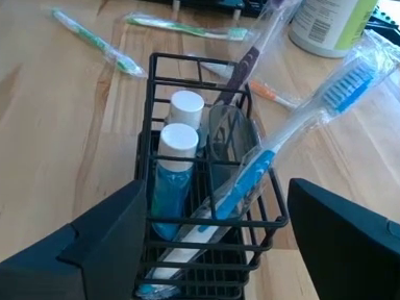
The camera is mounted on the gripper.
left or right to line up w/ the wrapped blue toothbrush located at (309, 113)? Answer: Right.
How far is the wrapped blue toothbrush located at (309, 113) from the tool's pointing line, up or down, in the wrist camera image in cm? Answer: 0.6cm up.
How far away from the viewer does the wrapped blue toothbrush located at (309, 113) sit in cm? Answer: 16.8cm.
